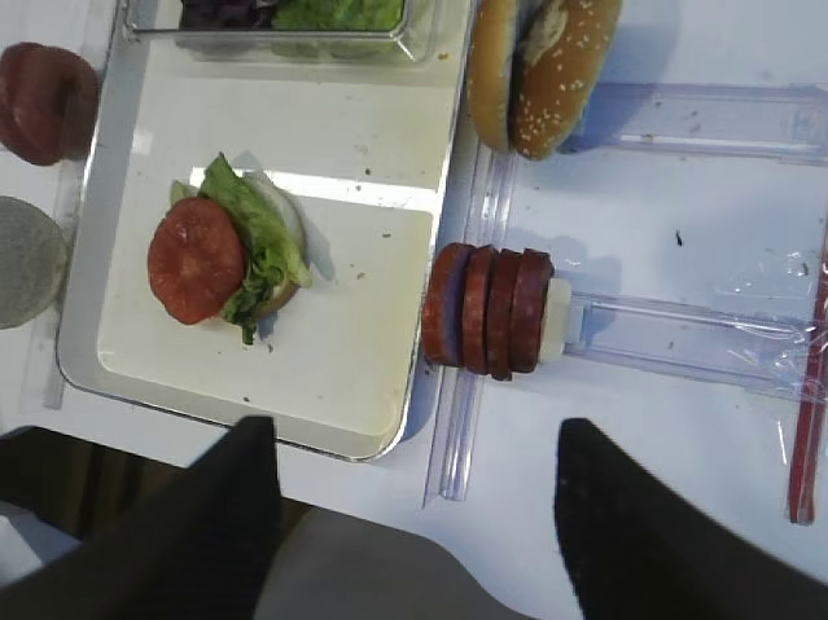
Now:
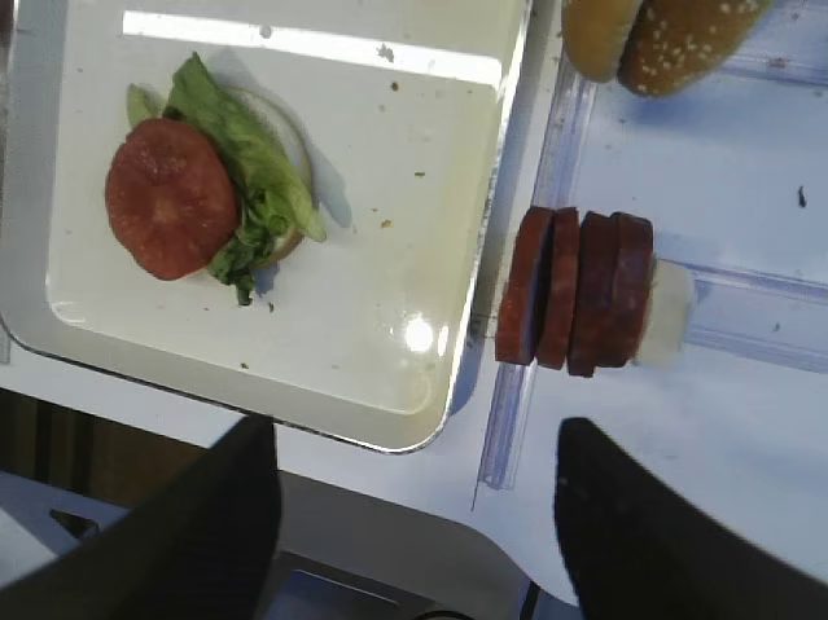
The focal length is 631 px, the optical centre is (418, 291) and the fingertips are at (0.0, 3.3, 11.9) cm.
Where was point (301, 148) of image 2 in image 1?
[297, 220]
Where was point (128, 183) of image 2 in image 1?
[165, 248]
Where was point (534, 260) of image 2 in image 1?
[451, 275]
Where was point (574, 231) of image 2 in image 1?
[485, 257]
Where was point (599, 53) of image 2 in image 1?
[492, 127]
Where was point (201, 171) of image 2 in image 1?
[219, 234]
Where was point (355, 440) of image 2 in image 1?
[328, 450]
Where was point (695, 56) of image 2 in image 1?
[551, 122]
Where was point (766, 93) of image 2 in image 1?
[643, 161]
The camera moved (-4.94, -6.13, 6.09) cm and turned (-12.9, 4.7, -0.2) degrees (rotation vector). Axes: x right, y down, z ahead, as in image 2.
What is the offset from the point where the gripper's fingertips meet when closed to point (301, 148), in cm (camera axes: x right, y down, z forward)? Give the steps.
In image 1: (297, 220)
Lens distortion: small
With the camera's turn undone = (297, 220) rotated by (12.9, -4.7, 0.2) degrees = (235, 66)
Shift in y = 66 - 148 = -82 px
Pixels from centre = 66 - 291 = -225 px
Depth = (focal length · move down - pixels from centre · move ahead) / shift = (631 · (-6.13) - (-225) · 6.09) / (-82) = (-3868.03 - (-1370.25)) / (-82) = -2497.78 / (-82) = 30.5 cm
Right of the camera = (x - centre x) · depth / focal length = (301 - 418) · 30.5 / 631 = -5.7 cm
Down from the camera = (y - centre y) · depth / focal length = (148 - 291) · 30.5 / 631 = -6.9 cm
Offset = (right, down, depth) - fingertips = (-5.7, -6.9, 30.5) - (0.0, 3.3, 11.9) = (-5.7, -10.2, 18.6) cm
Between the fingers? no
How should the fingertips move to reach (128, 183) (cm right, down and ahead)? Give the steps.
In image 1: (165, 248)
Lens distortion: small
With the camera's turn undone = (165, 248) rotated by (12.9, -4.7, 0.2) degrees = (90, 95)
Shift in y = 95 - 183 = -88 px
Pixels from centre = 95 - 291 = -196 px
Depth = (focal length · move down - pixels from centre · move ahead) / shift = (631 · (-6.13) - (-196) · 6.09) / (-88) = (-3868.03 - (-1193.64)) / (-88) = -2674.39 / (-88) = 30.4 cm
Right of the camera ≈ -13.8 cm
Down from the camera ≈ -5.2 cm
Offset = (right, down, depth) - fingertips = (-13.8, -5.2, 30.4) - (0.0, 3.3, 11.9) = (-13.8, -8.5, 18.5) cm
Between the fingers? no
